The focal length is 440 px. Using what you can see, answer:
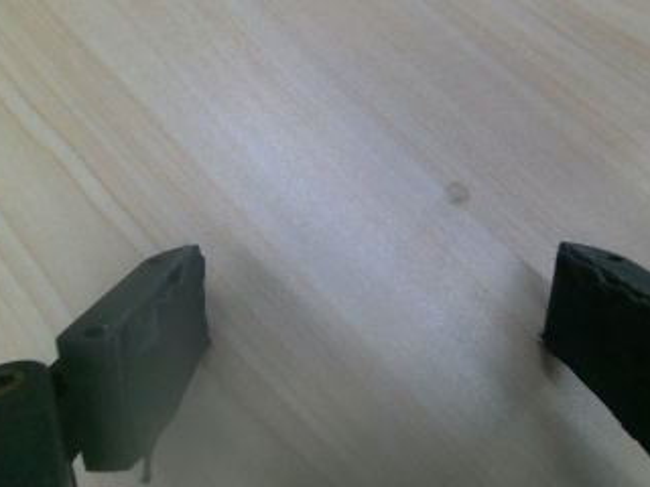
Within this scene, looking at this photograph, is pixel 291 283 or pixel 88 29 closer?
pixel 291 283

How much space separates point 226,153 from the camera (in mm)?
118

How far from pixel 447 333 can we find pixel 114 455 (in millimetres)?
70

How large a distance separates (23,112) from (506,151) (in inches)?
5.29

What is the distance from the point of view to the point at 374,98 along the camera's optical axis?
0.394 feet

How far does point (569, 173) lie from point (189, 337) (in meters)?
0.099

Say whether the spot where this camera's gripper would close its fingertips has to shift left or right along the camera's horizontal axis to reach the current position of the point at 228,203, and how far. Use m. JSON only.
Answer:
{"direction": "left", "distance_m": 0.036}

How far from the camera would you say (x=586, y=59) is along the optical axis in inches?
4.75

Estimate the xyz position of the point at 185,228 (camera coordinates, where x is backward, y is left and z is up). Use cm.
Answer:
(-11.2, 3.5, 0.4)

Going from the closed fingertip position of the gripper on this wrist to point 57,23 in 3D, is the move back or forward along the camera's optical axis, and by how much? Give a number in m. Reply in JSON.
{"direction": "forward", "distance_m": 0.025}

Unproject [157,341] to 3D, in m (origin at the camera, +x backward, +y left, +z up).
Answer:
(-0.072, 0.027, -0.016)

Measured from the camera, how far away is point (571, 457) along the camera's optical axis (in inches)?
3.62

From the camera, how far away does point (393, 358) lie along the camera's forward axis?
100 millimetres

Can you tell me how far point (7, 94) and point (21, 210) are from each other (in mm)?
39

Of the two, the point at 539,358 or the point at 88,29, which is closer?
the point at 539,358

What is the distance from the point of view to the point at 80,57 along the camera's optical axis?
13.2 cm

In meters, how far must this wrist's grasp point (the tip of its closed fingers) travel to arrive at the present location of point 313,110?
0.046

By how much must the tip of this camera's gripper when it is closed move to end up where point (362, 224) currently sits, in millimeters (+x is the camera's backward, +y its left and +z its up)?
(2, 2, 11)

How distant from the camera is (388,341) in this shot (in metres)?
0.101

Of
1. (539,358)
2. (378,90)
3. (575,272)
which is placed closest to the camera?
(575,272)

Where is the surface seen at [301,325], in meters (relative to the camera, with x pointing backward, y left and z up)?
(-0.103, 0.005, -0.019)

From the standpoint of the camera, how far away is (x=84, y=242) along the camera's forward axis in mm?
113

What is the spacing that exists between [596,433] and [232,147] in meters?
0.109

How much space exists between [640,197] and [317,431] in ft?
0.319

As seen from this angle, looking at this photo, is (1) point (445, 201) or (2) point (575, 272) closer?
(2) point (575, 272)

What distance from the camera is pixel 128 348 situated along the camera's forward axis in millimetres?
65

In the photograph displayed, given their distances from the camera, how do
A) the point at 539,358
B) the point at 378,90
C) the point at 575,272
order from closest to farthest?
the point at 575,272, the point at 539,358, the point at 378,90
